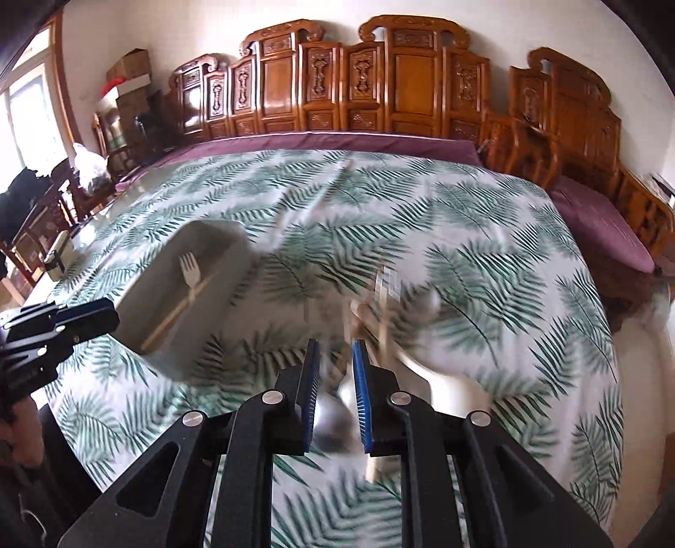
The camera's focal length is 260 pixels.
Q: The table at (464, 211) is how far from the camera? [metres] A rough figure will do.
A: 0.39 metres
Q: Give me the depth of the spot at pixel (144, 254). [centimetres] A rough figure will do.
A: 39 centimetres
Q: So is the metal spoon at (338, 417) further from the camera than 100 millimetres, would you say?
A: yes
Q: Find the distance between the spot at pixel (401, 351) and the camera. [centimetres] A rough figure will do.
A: 23 centimetres
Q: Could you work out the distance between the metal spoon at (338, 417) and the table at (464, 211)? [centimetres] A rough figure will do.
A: 37 centimetres
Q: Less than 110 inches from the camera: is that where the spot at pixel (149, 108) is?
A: yes
